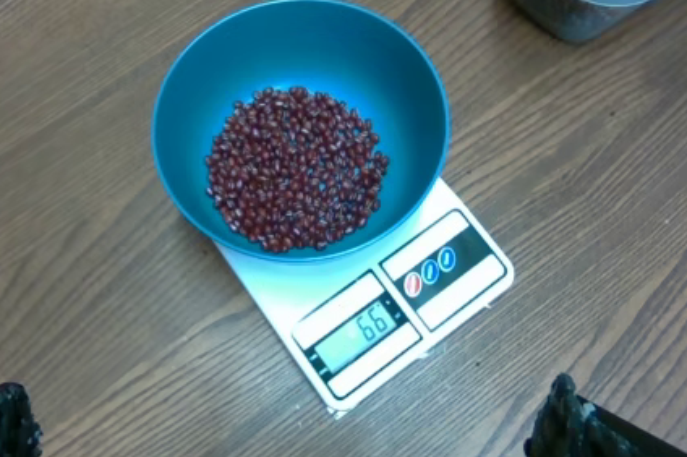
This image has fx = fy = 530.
Do I correct left or right to get aligned with the scale located at x=409, y=320?

right

How far does the round blue bowl located at x=409, y=85 sit to either side of the jaws, in centimeters?

7.2 right

Looking at this photo, what's the depth of the scale located at x=409, y=320, in centimeters? Leave out the unit.

33.9

Compute the distance along the gripper's forward axis from the finger tips to the round blue bowl located at x=409, y=85. Give it in centimeters. Leave out the unit.

25.7

